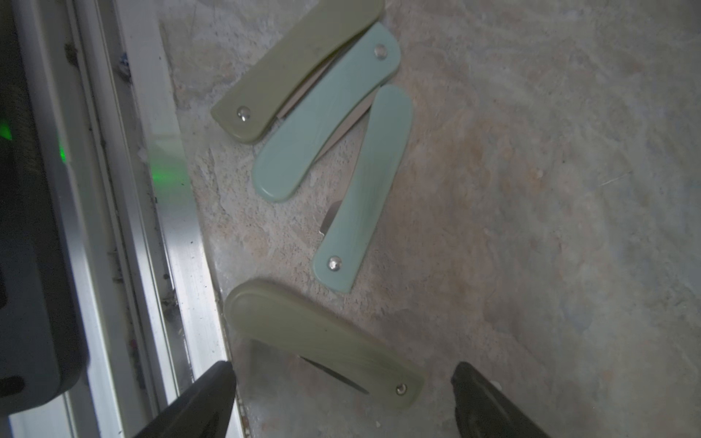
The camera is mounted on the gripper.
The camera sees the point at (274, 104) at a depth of 11.9 cm.
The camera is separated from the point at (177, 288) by 11.6 cm.
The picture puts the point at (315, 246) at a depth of 12.5 cm.
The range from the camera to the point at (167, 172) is 11.9 cm.
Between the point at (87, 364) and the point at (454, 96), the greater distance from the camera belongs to the point at (454, 96).
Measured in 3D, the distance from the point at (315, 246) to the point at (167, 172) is 7.9 cm.
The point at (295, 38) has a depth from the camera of 12.2 cm.
